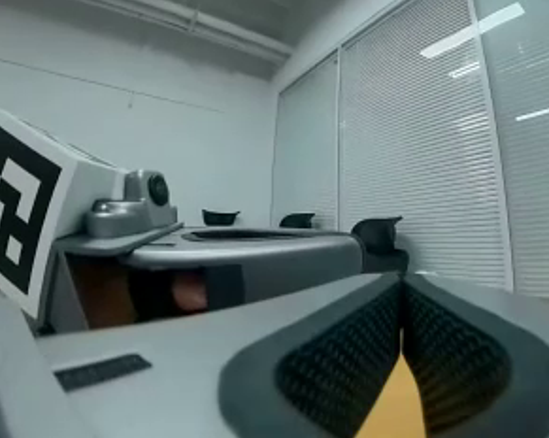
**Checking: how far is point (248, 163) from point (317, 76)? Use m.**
Just about 1.11 meters.

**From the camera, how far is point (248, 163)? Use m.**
Around 2.85 meters.

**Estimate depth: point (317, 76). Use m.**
It's 2.07 meters away.

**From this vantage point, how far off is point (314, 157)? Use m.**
The camera is 2.05 meters from point (314, 157).

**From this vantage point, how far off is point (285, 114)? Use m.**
Point (285, 114) sits about 2.56 meters away.

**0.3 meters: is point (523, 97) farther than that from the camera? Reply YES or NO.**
YES.

